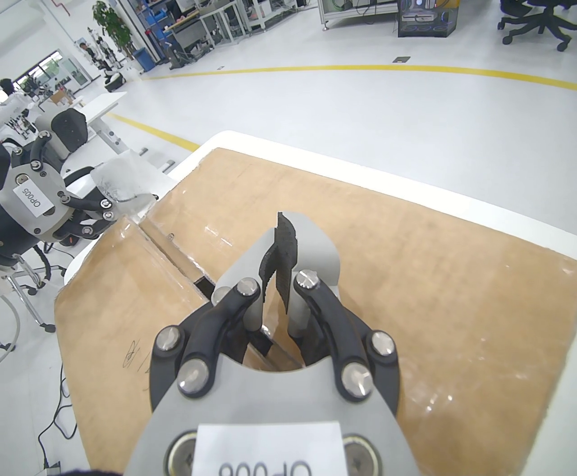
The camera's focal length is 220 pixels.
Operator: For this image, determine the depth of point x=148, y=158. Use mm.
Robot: 2181mm
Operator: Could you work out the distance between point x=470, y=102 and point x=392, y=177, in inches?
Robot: 57.4in
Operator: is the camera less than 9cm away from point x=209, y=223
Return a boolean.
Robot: false
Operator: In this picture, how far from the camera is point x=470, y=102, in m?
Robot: 1.187m
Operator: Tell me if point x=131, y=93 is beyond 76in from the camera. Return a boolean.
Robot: true
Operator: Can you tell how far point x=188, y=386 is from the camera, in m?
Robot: 0.054m
